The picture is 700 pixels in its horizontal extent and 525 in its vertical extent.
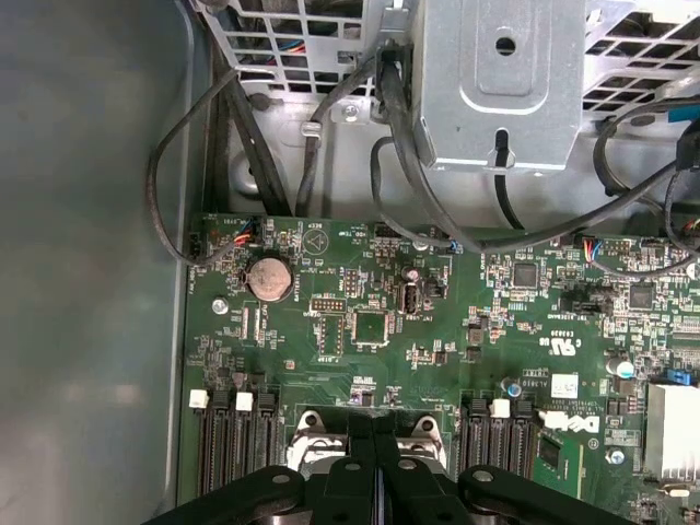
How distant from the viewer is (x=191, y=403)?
189 mm

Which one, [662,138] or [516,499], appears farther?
[662,138]

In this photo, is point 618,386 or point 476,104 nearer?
point 476,104

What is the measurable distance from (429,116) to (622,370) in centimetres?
15.9

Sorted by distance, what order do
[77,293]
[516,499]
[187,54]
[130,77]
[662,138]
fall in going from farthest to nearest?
[662,138] → [187,54] → [130,77] → [77,293] → [516,499]

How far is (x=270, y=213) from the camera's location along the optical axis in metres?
0.22

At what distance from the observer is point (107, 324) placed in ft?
0.47

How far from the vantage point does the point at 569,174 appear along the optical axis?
8.85 inches

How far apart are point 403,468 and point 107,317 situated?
10.5cm

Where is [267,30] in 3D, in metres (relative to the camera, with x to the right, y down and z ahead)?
(-0.030, -0.088, 0.160)

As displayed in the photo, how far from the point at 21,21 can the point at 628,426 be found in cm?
27.5

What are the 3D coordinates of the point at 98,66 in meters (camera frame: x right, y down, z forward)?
(-0.075, -0.061, 0.130)

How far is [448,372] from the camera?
20.9 centimetres

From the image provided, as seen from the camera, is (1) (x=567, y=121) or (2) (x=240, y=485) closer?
(2) (x=240, y=485)

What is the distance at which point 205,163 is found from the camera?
21.9 centimetres

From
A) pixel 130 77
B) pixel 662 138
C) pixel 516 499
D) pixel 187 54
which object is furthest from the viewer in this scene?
pixel 662 138

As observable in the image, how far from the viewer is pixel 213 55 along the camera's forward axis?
204 millimetres

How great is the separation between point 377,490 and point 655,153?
0.23 meters

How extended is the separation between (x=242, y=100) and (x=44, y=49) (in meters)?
0.11

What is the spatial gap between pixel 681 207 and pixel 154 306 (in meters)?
0.27

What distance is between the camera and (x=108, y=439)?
0.15 m

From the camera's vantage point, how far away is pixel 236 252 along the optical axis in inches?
8.21

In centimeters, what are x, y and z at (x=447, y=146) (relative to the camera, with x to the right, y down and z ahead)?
(3.0, -3.6, 12.8)
